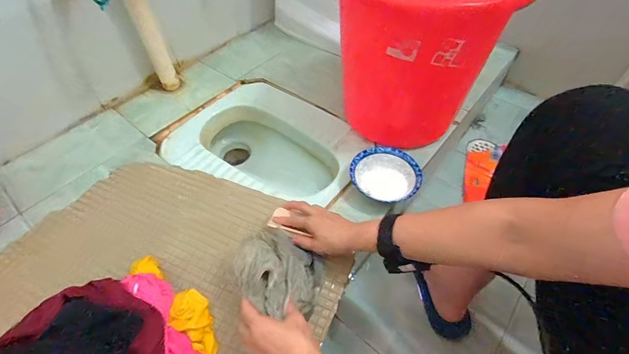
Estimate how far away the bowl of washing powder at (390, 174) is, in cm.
64.6
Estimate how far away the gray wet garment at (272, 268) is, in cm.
47.4
